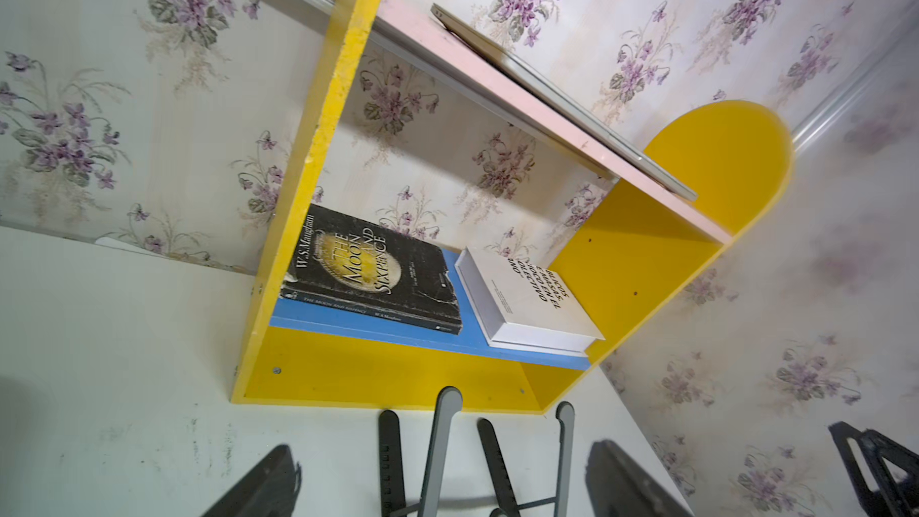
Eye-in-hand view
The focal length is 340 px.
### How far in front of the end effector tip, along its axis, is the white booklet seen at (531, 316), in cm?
34.0

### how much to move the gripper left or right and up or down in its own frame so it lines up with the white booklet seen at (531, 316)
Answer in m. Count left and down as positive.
-0.121, +0.192

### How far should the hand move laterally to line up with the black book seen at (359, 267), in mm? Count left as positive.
+105

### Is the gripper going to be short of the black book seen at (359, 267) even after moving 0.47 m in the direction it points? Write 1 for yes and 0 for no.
0

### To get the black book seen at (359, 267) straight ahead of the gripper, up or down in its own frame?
down

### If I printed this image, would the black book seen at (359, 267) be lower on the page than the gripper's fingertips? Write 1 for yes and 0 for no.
0

